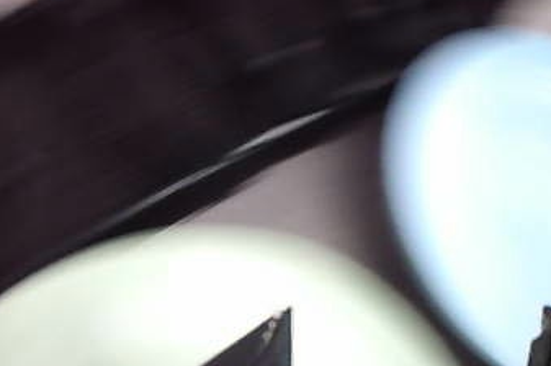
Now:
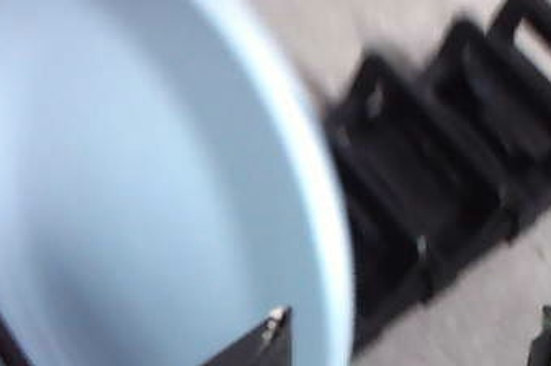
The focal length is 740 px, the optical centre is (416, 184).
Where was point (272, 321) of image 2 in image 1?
on the gripper
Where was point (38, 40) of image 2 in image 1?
out of view
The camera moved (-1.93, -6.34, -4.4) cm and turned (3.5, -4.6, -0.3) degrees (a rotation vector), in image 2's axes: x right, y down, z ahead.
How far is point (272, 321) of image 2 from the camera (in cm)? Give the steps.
Match in image 1: it moves with the camera, so can't triangulate
Estimated depth ≈ 12.4 cm
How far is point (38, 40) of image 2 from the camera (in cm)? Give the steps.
Match in image 1: out of view, so can't triangulate
Estimated depth ≈ 25.7 cm
